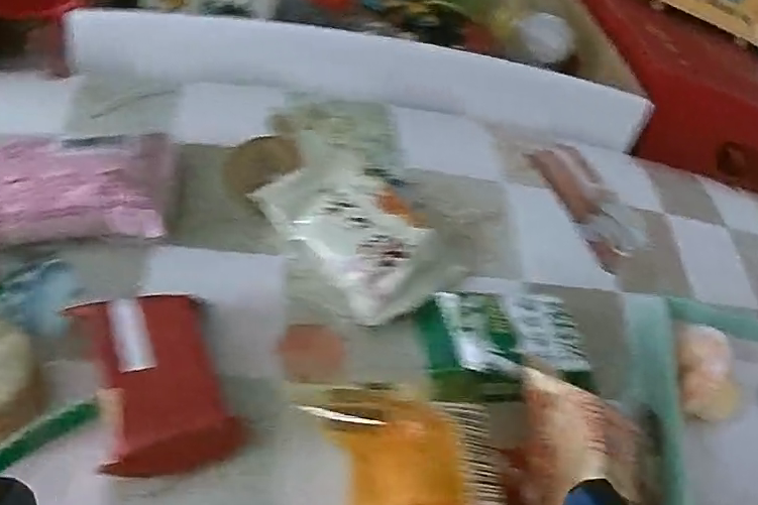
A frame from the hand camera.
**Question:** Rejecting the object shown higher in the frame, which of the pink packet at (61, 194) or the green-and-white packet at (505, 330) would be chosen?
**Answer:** the green-and-white packet

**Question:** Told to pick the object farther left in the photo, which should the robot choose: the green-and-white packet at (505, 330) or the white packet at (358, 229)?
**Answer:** the white packet

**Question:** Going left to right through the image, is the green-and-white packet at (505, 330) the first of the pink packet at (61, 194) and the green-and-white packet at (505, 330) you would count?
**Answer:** no

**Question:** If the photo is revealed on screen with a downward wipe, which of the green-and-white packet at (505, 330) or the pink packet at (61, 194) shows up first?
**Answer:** the pink packet

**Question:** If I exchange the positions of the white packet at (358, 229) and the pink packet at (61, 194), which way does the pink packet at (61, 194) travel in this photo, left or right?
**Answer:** right

